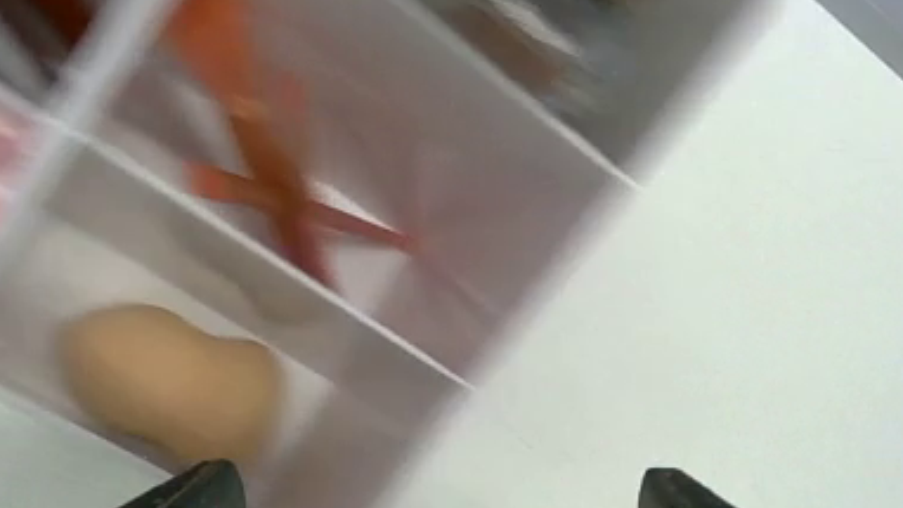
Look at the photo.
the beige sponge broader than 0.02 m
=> Yes
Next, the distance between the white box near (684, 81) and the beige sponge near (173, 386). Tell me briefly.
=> 0.138 m or so.
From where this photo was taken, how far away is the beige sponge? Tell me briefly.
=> 0.227 m from the camera.
